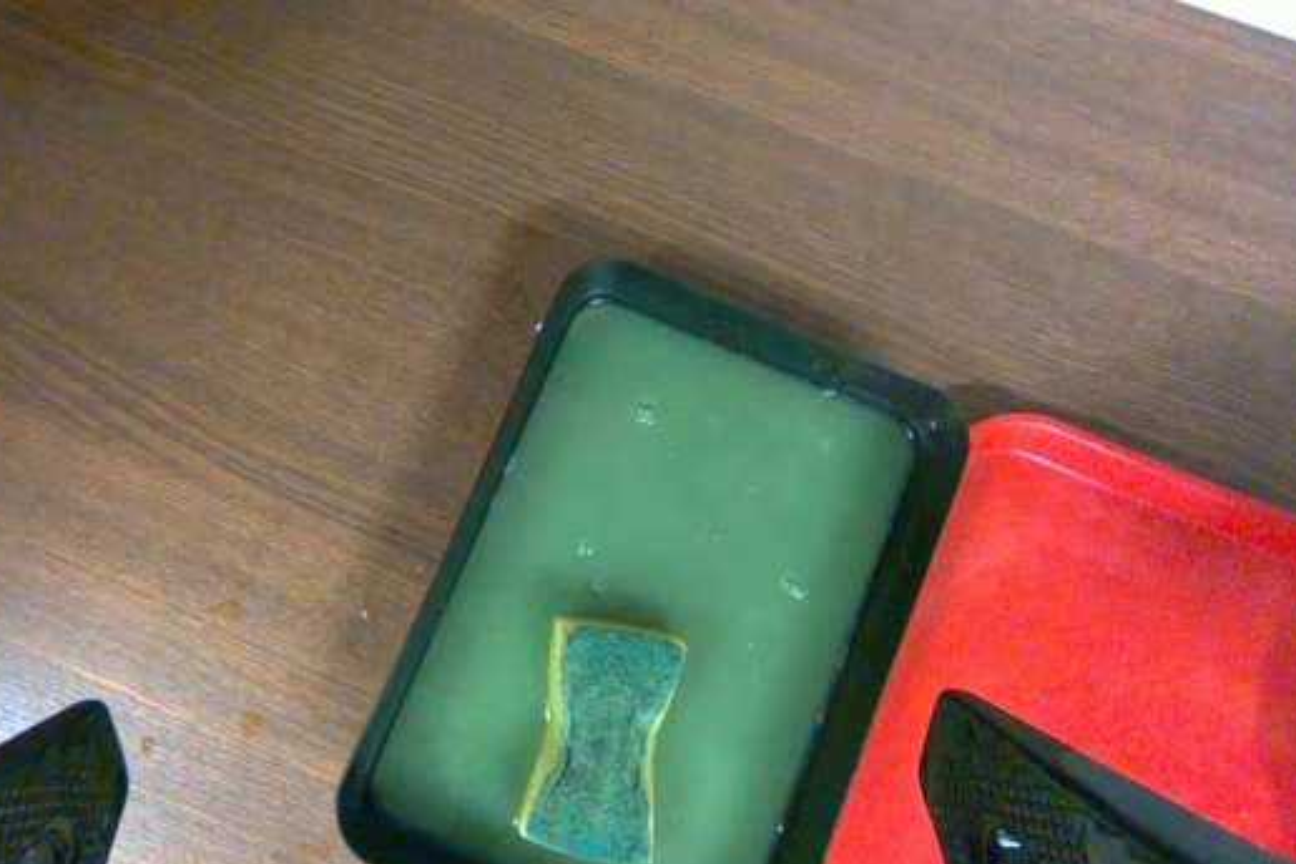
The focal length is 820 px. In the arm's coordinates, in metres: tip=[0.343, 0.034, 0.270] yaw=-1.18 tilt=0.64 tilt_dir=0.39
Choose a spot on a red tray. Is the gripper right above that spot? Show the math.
Red tray: pixel (1121, 611)
Where the gripper would land: (524, 643)
Gap right in the picture ≈ 0.275 m
Gap up in the picture ≈ 0.016 m
Picture right, in the arm's axes = (cos(yaw), sin(yaw)) = (cos(-1.18), sin(-1.18)) = (0.381, -0.925)
Picture up, in the arm's axes = (-sin(yaw), cos(yaw)) = (0.925, 0.381)
Move = gap right * picture right + gap up * picture up = 0.275 * (0.381, -0.925) + 0.016 * (0.925, 0.381) = (0.120, -0.248) m
Target = tip + move = (0.343, 0.034) + (0.120, -0.248) = (0.463, -0.214) m
Distance to move = sqrt(0.120^2 + (-0.248)^2) = 0.276 m
Lined up (within 0.02 m)? 0.276 >= 0.02, so no
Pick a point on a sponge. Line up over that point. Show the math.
Sponge: pixel (614, 661)
Where the gripper would land: (524, 643)
Gap right in the picture ≈ 0.038 m
Gap up in the picture ≈ -0.006 m
Picture right, in the arm's axes = (cos(yaw), sin(yaw)) = (cos(-1.18), sin(-1.18)) = (0.381, -0.925)
Picture up, in the arm's axes = (-sin(yaw), cos(yaw)) = (0.925, 0.381)
Move = gap right * picture right + gap up * picture up = 0.038 * (0.381, -0.925) + (-0.006) * (0.925, 0.381) = (0.009, -0.037) m
Target = tip + move = (0.343, 0.034) + (0.009, -0.037) = (0.352, -0.003) m
Distance to move = sqrt(0.009^2 + (-0.037)^2) = 0.038 m
Lined up before the move (within 0.02 m)? 0.038 >= 0.02, so no
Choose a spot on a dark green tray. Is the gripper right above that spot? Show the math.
Dark green tray: pixel (395, 850)
Where the gripper would land: (524, 643)
Gap right in the picture ≈ -0.052 m
Gap up in the picture ≈ -0.085 m
Picture right, in the arm's axes = (cos(yaw), sin(yaw)) = (cos(-1.18), sin(-1.18)) = (0.381, -0.925)
Picture up, in the arm's axes = (-sin(yaw), cos(yaw)) = (0.925, 0.381)
Move = gap right * picture right + gap up * picture up = -0.052 * (0.381, -0.925) + (-0.085) * (0.925, 0.381) = (-0.098, 0.016) m
Target = tip + move = (0.343, 0.034) + (-0.098, 0.016) = (0.245, 0.050) m
Distance to move = sqrt((-0.098)^2 + 0.016^2) = 0.099 m
Lined up (within 0.02 m)? 0.099 >= 0.02, so no
